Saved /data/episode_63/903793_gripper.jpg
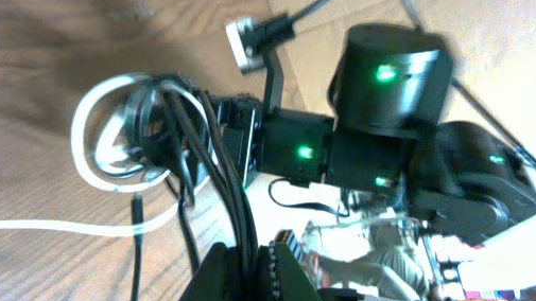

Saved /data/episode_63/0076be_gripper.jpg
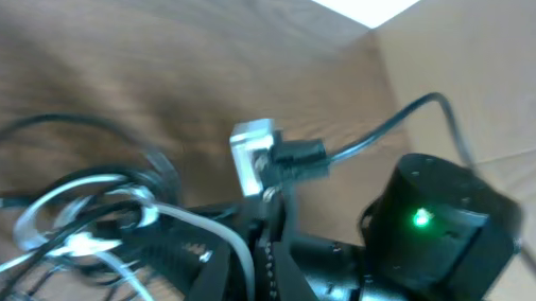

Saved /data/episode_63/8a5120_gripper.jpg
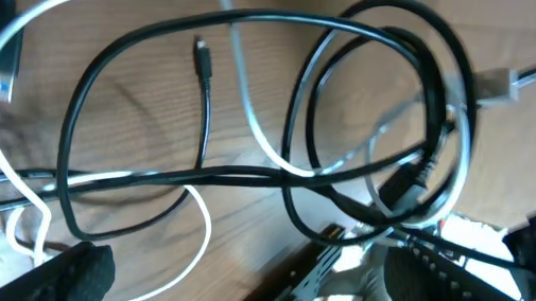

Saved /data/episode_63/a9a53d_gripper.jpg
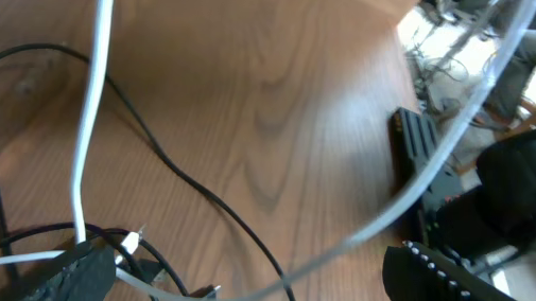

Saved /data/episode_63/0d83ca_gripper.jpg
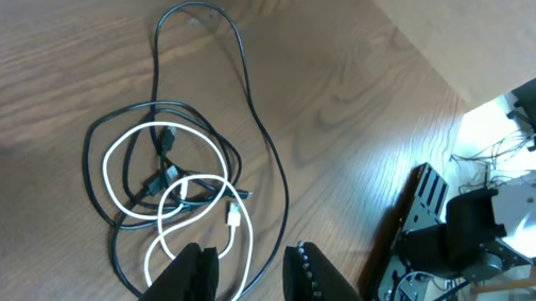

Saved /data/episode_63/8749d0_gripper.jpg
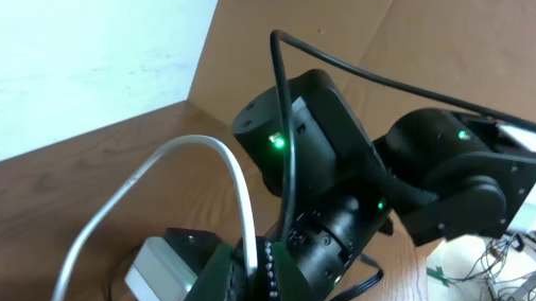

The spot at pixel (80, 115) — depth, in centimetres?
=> 68.6
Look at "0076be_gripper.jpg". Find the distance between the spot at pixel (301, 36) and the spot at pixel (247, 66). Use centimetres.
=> 18.7
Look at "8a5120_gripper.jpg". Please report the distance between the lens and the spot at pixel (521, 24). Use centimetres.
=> 65.7
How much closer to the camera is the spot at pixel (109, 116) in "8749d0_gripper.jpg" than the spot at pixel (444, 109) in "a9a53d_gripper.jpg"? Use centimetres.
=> 160.8
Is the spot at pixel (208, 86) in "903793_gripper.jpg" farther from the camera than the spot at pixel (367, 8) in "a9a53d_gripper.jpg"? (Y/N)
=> N.
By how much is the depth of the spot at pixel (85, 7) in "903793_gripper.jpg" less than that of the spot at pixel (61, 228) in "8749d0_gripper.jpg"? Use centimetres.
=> 16.3
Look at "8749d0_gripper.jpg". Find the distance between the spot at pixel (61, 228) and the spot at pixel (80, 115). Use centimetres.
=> 26.4
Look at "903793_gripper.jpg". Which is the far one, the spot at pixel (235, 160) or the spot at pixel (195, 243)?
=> spot at pixel (195, 243)
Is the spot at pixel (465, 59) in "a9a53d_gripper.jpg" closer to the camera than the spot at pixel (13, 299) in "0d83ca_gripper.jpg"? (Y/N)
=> N.
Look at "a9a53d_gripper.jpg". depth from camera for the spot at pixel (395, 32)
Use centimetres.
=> 72.3
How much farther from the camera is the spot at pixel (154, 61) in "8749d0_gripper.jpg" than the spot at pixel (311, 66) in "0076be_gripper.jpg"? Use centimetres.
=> 15.6
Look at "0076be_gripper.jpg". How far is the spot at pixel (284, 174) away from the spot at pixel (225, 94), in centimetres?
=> 30.7
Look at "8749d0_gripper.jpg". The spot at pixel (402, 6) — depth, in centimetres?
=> 76.7
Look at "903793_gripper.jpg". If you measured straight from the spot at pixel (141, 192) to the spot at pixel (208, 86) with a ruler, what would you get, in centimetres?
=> 22.2
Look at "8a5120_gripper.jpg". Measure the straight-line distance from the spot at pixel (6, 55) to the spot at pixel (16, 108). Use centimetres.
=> 2.5
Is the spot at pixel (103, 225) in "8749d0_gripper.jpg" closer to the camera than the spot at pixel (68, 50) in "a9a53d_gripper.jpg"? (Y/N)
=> N.
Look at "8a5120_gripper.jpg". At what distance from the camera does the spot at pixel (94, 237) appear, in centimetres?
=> 21.1
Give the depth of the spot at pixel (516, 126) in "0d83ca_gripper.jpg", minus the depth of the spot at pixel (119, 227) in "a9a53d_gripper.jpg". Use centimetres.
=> 309.6
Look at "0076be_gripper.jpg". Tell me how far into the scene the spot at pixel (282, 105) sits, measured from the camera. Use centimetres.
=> 56.0
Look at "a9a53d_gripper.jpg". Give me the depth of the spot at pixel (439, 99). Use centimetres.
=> 242.7
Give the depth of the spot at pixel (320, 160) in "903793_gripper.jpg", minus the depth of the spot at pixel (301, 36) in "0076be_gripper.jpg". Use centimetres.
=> -40.1
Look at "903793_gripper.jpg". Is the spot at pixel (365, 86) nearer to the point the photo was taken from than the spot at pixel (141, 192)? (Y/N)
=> Y.
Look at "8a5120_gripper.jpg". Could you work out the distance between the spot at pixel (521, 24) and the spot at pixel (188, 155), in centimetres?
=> 70.7
